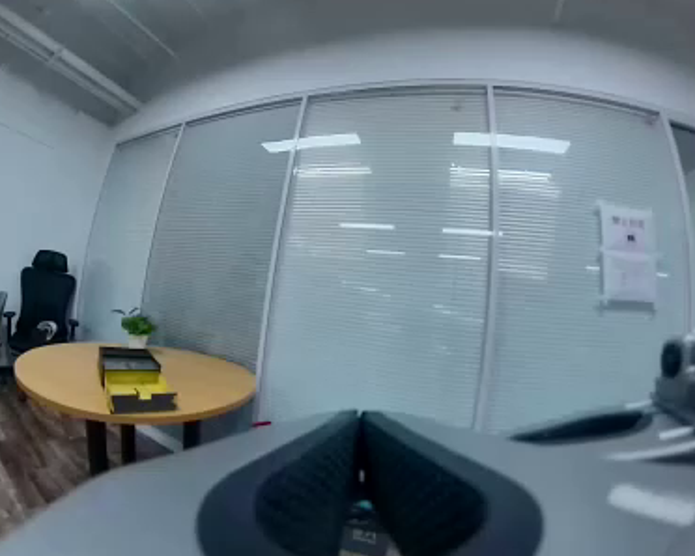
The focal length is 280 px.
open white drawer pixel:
not found
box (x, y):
(133, 377)
